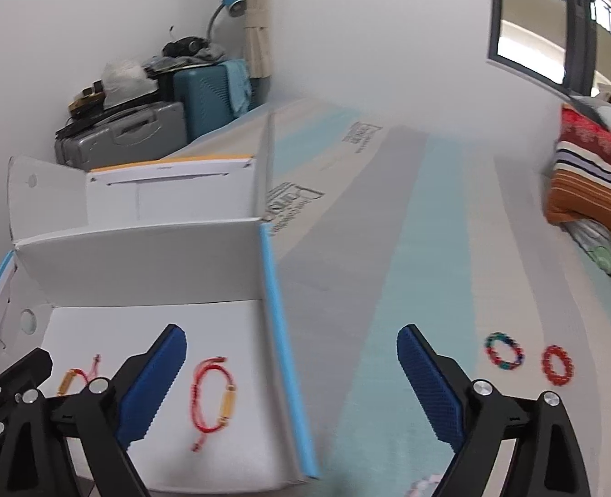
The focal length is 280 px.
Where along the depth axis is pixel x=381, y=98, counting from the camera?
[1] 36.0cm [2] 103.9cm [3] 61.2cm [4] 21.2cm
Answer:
2
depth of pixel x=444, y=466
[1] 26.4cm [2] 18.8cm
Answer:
2
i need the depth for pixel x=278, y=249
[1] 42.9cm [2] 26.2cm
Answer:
1
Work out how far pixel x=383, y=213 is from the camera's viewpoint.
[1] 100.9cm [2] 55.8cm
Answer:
2
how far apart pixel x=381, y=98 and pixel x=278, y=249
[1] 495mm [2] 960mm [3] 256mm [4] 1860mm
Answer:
2
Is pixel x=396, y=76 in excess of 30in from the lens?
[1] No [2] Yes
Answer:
2
